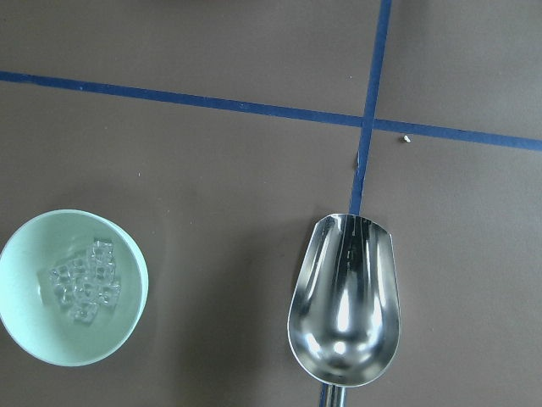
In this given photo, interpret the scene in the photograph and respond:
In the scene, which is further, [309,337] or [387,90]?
[387,90]

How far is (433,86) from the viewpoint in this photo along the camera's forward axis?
0.37m

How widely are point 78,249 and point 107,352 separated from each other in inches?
4.19

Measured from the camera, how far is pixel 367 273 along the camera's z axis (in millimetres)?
353

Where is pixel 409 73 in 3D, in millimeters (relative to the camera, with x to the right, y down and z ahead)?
(130, -122, 371)

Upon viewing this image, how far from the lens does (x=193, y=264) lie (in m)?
0.39

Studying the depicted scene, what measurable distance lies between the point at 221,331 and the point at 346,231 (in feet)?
0.51

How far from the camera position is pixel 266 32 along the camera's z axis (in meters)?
0.38

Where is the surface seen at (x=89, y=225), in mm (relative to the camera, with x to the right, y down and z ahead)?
(-176, 23, 378)

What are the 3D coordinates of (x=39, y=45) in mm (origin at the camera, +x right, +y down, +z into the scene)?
(-236, -159, 395)

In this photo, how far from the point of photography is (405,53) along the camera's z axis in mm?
371

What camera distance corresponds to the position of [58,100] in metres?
0.39

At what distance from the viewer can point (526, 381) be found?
0.36m

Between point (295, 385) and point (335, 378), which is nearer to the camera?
point (335, 378)

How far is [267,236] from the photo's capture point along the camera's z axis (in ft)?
1.25

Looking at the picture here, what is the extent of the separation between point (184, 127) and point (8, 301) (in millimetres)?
225

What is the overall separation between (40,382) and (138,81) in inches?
12.59

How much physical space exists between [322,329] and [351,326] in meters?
0.03

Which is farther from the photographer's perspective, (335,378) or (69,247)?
(69,247)

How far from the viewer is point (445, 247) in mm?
369

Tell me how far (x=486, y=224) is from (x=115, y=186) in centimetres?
35.9
